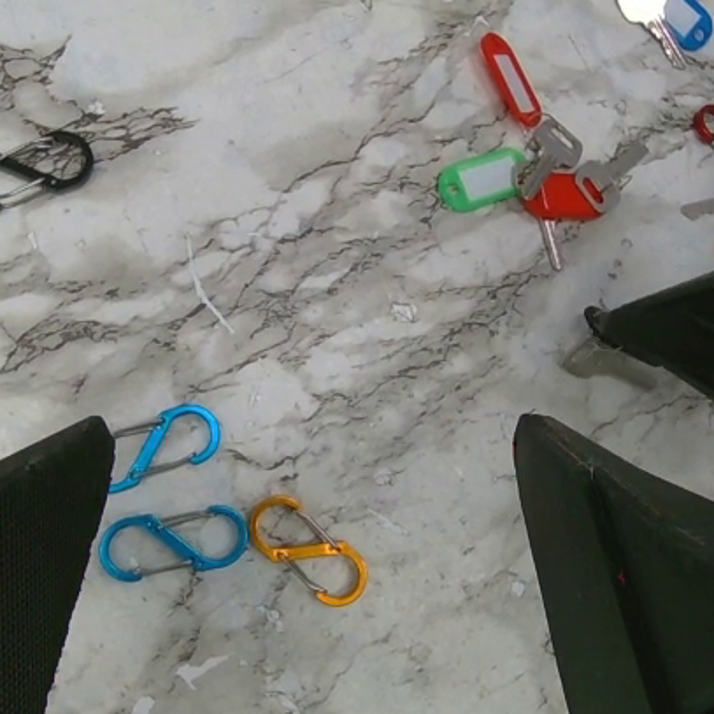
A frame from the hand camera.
In image coordinates, must the green tag move up or down to reach the orange S-clip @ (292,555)?
Answer: Down.
Compared with the orange S-clip, is the green tag on the right or the left in the picture?
Answer: Right.
Is the width of the green tag greater than 5 cm?
Answer: No.
